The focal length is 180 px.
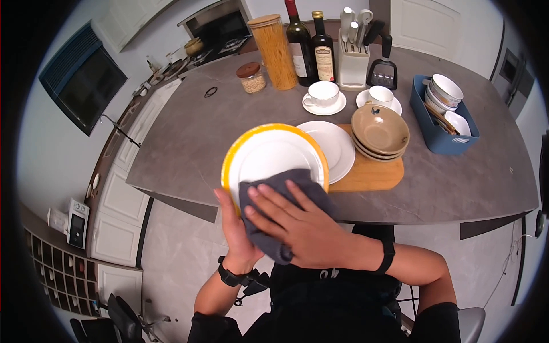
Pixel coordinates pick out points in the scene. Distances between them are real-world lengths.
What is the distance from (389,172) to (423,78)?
0.346 metres

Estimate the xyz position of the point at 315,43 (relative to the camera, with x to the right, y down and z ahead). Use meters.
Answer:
(0.086, -0.388, 0.415)

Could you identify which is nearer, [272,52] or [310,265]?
[310,265]

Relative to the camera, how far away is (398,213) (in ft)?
1.075

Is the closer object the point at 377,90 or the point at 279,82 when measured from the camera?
the point at 377,90

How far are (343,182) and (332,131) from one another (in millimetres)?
122

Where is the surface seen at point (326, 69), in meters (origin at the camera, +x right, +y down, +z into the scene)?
(0.128, -0.332, 0.480)

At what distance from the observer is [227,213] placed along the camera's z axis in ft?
0.790

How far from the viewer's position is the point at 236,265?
0.259 m

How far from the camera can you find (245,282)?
0.280 meters

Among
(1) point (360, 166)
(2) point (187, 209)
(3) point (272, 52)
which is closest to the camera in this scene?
(1) point (360, 166)

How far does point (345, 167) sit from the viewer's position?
37.4 centimetres

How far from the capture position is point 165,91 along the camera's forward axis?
5.521 ft

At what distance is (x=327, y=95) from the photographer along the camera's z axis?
44.7cm

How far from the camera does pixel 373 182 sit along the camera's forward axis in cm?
35.9

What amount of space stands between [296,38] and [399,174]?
47.2cm

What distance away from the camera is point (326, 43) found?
0.411m

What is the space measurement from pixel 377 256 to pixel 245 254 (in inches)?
8.47

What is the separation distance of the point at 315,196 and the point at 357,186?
0.427 feet

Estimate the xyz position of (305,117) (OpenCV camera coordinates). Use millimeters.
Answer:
(58, -167, 502)

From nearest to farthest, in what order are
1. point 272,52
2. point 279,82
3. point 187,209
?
point 272,52 → point 279,82 → point 187,209

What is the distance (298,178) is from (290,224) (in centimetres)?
7.7
